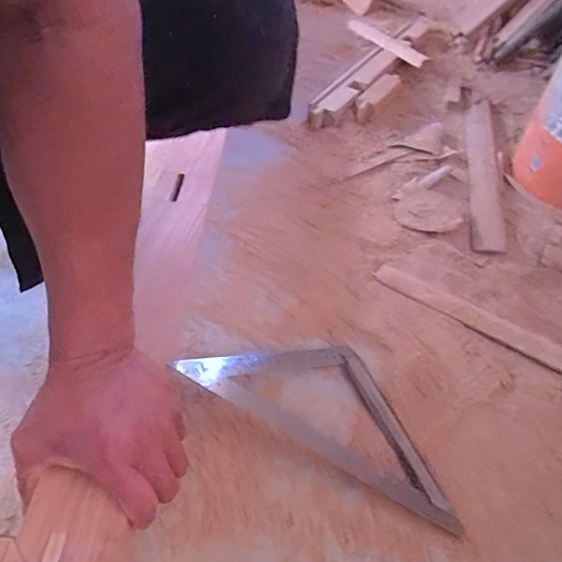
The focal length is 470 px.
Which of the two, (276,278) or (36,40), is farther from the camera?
(276,278)

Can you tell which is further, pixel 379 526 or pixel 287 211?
pixel 287 211

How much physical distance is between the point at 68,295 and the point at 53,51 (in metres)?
0.15

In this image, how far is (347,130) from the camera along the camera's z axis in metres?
0.89

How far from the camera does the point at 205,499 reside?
0.41 metres

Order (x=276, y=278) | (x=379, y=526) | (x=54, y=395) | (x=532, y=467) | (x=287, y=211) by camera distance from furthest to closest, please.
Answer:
(x=287, y=211), (x=276, y=278), (x=532, y=467), (x=379, y=526), (x=54, y=395)

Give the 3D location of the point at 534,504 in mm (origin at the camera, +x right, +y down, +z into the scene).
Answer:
(235, 207, 436)

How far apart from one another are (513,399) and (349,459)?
206mm

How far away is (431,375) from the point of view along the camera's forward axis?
0.52 meters

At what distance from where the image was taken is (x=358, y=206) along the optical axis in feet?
2.40

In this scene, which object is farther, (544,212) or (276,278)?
(544,212)

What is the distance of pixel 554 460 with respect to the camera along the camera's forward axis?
1.528ft

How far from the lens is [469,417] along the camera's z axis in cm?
48.9

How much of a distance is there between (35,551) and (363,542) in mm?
253

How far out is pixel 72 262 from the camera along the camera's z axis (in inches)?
12.30

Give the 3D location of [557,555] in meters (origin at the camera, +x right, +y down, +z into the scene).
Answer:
(0.241, 0.239, 0.410)

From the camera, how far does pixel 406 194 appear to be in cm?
75.6

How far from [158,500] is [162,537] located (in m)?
0.07

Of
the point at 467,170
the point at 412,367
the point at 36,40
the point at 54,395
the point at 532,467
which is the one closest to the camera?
the point at 36,40

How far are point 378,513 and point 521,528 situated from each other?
0.13 m

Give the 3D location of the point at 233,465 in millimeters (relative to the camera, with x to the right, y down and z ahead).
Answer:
(-43, 169, 431)

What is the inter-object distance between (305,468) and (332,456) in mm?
28

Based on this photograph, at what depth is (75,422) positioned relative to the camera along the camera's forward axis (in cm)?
32.8
